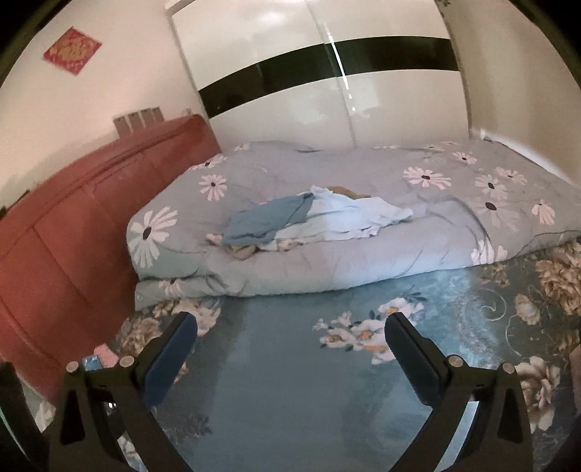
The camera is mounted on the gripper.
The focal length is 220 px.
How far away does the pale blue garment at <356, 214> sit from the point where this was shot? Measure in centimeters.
About 60.7 cm
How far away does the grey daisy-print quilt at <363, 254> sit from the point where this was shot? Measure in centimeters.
About 51.5 cm
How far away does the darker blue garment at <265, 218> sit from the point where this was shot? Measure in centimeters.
About 63.9 cm
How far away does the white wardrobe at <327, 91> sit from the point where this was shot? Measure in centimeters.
About 104.5 cm
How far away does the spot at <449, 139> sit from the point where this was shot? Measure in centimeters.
About 100.0 cm
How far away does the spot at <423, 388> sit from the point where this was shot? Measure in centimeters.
About 6.7 cm
